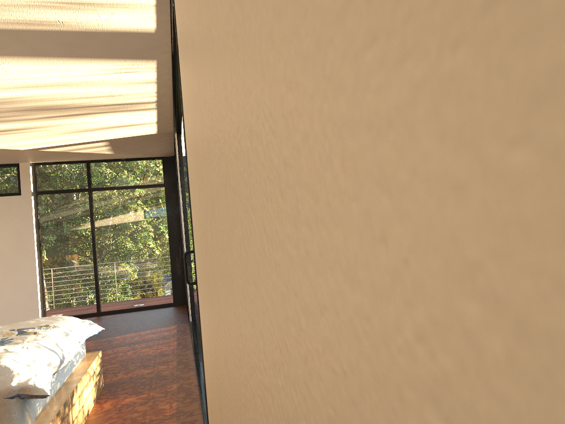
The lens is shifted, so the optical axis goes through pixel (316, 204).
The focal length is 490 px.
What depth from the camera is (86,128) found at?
17.2ft

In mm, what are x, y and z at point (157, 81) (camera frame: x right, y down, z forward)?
(-1401, -1081, 4298)

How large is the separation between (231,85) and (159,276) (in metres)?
8.15

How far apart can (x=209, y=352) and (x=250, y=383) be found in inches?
26.0

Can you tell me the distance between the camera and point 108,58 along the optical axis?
3.54 meters

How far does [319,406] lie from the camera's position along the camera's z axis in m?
0.19

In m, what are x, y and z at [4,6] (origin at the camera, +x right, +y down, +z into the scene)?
(-1.63, -1.03, 2.54)

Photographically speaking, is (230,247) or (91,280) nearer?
(230,247)

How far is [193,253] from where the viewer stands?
7.79ft

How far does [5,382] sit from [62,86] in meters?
2.52

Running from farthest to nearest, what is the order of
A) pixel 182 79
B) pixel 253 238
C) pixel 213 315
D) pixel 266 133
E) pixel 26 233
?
1. pixel 26 233
2. pixel 182 79
3. pixel 213 315
4. pixel 253 238
5. pixel 266 133

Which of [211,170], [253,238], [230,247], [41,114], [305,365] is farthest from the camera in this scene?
[41,114]

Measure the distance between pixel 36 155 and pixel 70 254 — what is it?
1.99 meters

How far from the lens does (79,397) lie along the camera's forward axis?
290 centimetres

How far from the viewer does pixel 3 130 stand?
181 inches

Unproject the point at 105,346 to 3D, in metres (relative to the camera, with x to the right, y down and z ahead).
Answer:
(-2.28, 1.53, 5.26)

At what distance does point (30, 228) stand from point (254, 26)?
331 inches

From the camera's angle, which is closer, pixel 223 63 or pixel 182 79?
pixel 223 63

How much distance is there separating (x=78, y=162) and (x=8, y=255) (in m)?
1.73

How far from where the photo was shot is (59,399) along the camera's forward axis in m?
2.60

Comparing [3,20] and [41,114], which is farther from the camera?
[41,114]

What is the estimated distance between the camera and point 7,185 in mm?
7472

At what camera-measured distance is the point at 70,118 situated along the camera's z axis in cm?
475
